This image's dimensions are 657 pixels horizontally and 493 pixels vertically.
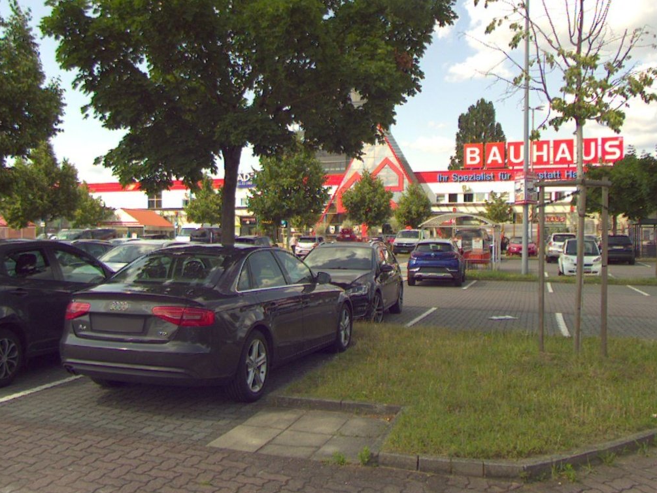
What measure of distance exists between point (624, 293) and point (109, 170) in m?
14.1

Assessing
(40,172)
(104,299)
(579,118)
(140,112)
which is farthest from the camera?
(40,172)

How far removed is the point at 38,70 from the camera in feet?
41.7

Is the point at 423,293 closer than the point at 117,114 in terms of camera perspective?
No

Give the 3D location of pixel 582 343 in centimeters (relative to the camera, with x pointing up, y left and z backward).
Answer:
(-107, -288, -774)

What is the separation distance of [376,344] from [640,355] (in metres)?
2.97

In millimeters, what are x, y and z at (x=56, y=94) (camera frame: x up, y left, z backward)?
(3168, 5918, -13400)

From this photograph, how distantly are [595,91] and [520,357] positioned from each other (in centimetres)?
294

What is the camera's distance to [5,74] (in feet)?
38.6

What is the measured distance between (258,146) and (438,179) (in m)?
74.3

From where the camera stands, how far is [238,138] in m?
8.65

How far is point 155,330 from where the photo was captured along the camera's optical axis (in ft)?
17.2

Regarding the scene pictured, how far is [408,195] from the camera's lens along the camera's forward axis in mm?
62018

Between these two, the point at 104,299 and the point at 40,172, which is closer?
the point at 104,299

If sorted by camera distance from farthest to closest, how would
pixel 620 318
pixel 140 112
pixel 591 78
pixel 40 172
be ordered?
pixel 40 172, pixel 620 318, pixel 140 112, pixel 591 78

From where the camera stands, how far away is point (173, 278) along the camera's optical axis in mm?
5462

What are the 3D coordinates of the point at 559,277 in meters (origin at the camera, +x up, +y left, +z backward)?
(-1.08, -8.37, -24.68)

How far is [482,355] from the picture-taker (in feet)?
24.2

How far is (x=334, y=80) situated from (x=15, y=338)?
500cm

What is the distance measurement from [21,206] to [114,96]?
26224 mm

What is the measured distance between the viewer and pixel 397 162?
248 ft

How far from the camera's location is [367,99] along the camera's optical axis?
860 cm

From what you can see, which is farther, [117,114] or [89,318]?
[117,114]
